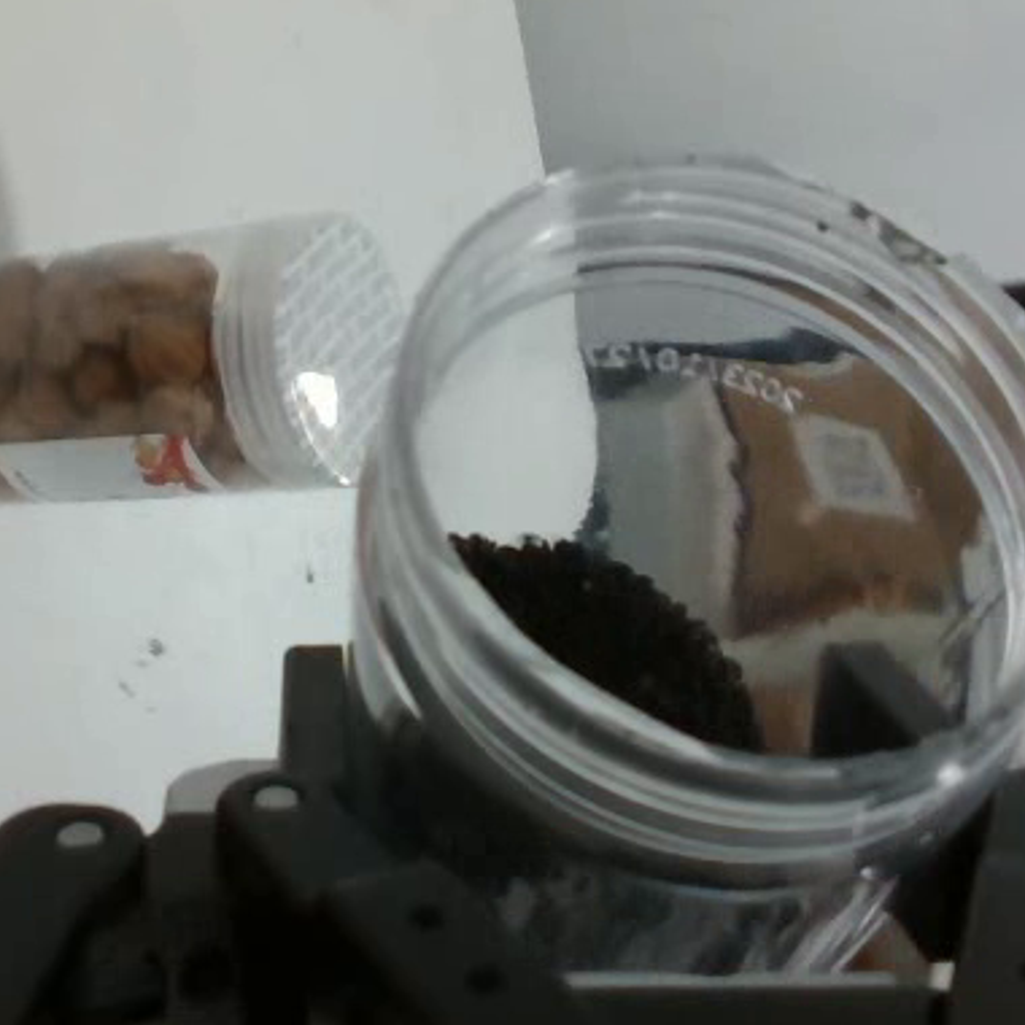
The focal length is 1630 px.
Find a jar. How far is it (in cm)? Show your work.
Location: (217, 357)
Endpoints: (133, 243), (148, 493)
Size in pixels = sqrt((148 - 133)^2 + (493 - 243)^2) = 250 px
Actual size ≈ 6.0 cm
Depth = focal length * actual size / size in pixels = 1630 * 6.0 / 250 = 39.1 cm
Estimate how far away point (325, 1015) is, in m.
0.120
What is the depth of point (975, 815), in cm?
14.6
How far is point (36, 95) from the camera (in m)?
0.471
